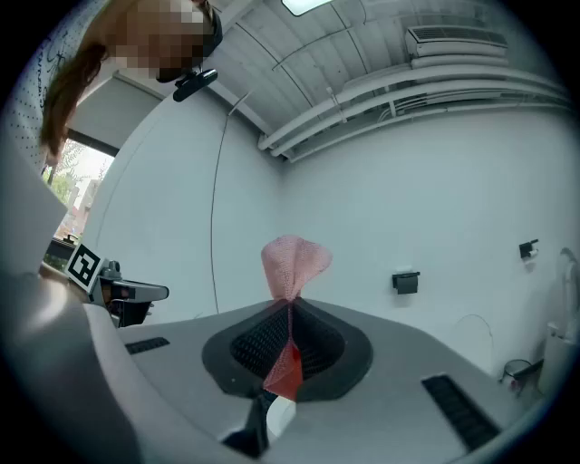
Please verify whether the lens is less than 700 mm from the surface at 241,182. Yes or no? No
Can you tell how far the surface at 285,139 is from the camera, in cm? 140.1 cm
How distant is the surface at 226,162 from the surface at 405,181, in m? 1.488 m
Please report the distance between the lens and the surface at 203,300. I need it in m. 0.729 m
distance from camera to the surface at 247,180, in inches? 47.5 in
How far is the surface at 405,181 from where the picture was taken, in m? 0.882 m
